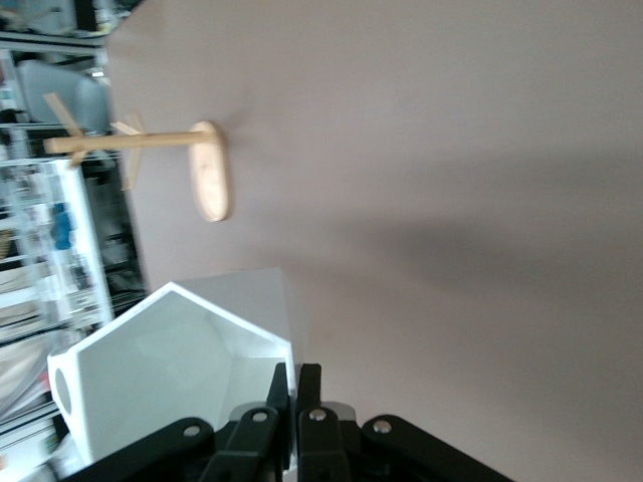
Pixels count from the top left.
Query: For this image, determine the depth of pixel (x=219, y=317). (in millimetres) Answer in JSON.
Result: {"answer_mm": 212}
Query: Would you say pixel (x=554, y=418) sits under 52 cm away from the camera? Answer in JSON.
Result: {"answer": true}
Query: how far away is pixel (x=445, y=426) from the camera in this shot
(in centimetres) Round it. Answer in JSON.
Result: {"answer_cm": 52}
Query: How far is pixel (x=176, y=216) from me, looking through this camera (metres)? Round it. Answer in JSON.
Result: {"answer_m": 1.11}
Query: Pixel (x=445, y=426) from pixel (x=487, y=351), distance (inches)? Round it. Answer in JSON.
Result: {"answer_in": 6}
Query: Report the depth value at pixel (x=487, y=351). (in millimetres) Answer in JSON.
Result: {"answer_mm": 447}
